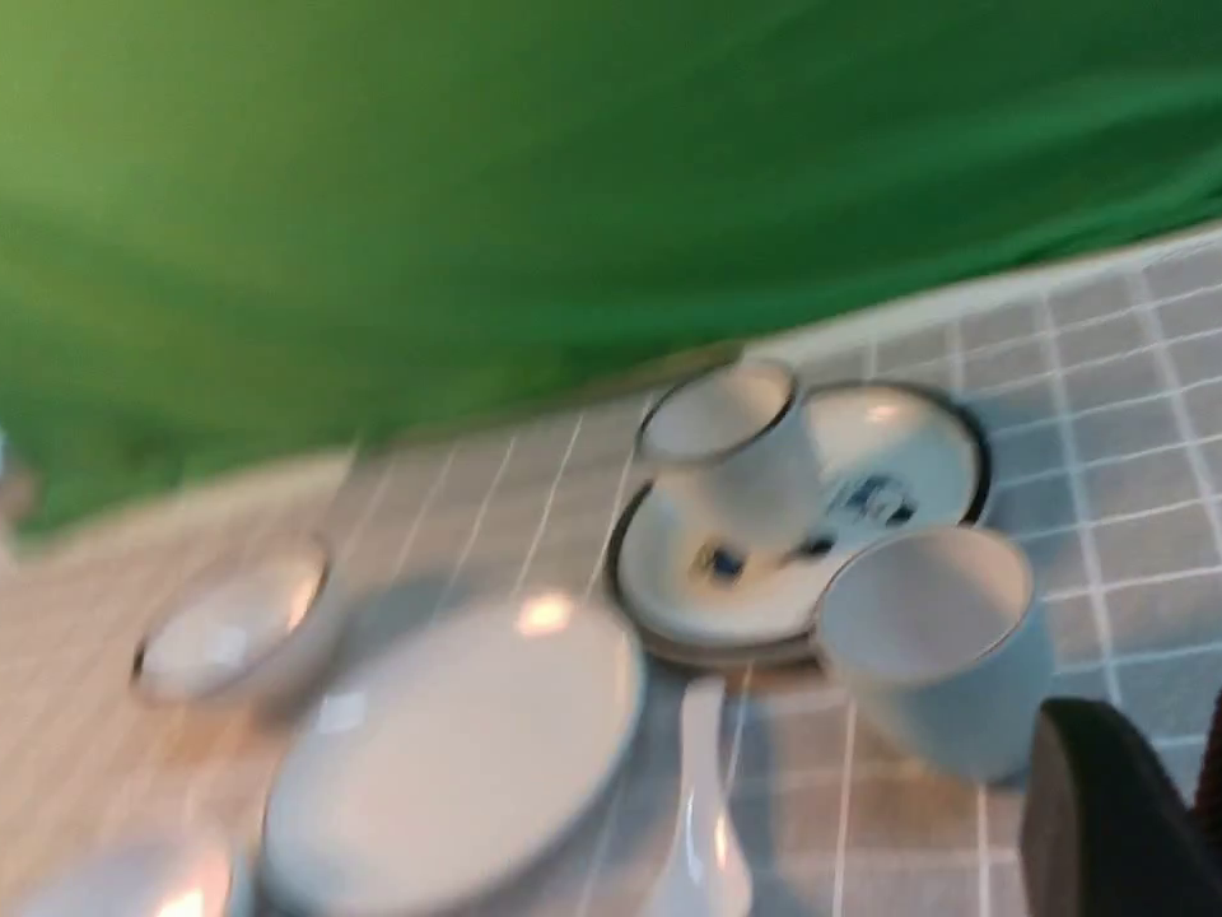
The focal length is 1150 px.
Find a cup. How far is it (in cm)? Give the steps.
Pixel: (932, 619)
Edges: (818, 606), (1052, 677)
Size in pixels = √((1052 - 818)² + (677 - 606)²) = 245 px
True size ≈ 8.2 cm
Distance from the camera = focal length · true size / size in pixels = 1150 · 8.2 / 245 = 38.5 cm
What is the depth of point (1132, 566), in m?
0.45
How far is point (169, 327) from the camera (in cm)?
84.6
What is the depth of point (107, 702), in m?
0.54
